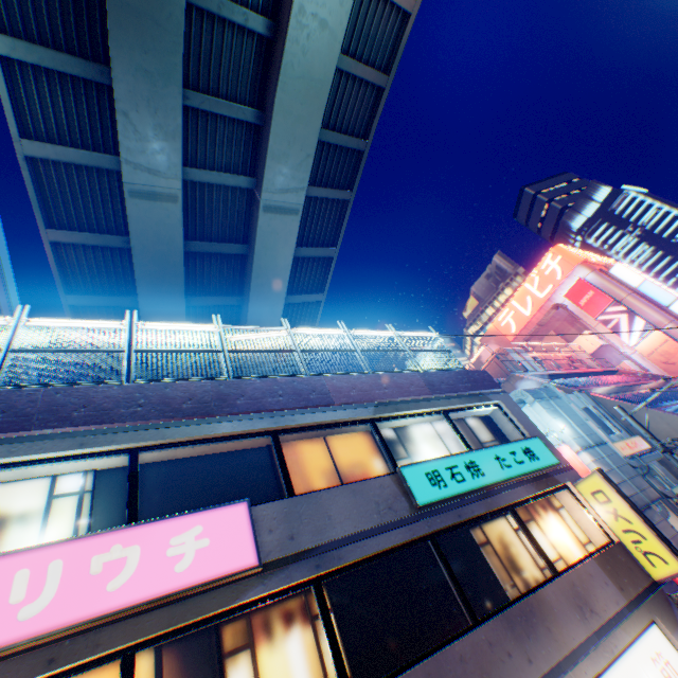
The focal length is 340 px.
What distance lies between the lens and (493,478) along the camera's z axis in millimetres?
8812

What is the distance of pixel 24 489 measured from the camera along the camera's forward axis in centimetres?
574

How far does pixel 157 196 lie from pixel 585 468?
805 inches

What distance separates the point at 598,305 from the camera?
37.4 meters

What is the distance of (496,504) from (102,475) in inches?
340

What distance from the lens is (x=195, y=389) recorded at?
7691 millimetres

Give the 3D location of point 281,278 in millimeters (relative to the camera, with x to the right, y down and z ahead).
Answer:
(-3257, -3437, 19125)

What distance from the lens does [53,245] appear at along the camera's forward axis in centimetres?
1547

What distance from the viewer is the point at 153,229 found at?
14922 mm

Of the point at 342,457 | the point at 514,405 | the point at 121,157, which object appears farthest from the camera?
the point at 121,157

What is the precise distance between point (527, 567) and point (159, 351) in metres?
10.2

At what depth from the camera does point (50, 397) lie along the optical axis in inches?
252

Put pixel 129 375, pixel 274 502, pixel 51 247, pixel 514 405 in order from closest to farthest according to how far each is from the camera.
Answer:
pixel 274 502
pixel 514 405
pixel 51 247
pixel 129 375

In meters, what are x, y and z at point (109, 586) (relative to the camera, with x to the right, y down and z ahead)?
(-3.14, 3.39, 4.64)

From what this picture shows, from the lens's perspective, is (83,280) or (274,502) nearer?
(274,502)

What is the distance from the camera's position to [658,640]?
23.7 feet

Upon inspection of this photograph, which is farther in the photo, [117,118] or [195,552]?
[117,118]

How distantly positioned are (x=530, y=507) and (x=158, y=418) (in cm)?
984

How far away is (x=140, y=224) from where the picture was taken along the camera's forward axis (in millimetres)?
14586

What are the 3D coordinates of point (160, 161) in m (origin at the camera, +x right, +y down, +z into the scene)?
(-7.02, -6.98, 13.34)

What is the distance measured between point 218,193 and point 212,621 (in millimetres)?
16494

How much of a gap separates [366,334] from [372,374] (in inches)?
85.1
